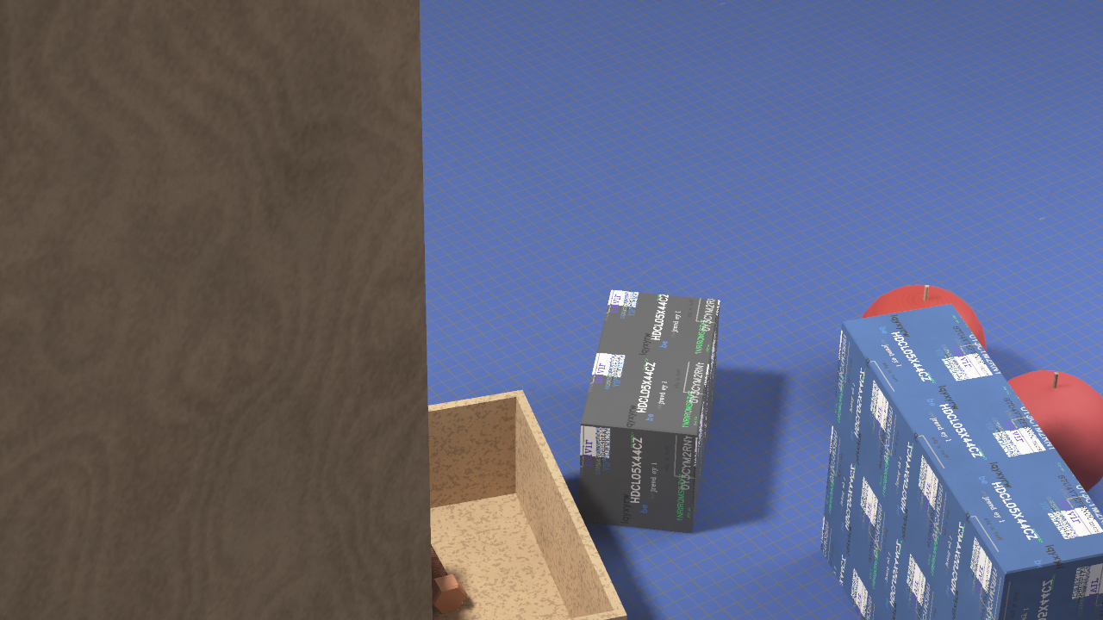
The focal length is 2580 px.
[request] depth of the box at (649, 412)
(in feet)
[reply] ~4.9 feet
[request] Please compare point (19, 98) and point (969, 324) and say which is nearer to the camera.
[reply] point (19, 98)
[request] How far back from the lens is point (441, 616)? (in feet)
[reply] ~4.7 feet
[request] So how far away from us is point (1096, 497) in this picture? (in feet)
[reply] ~5.0 feet
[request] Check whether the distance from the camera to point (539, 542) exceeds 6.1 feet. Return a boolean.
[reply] false
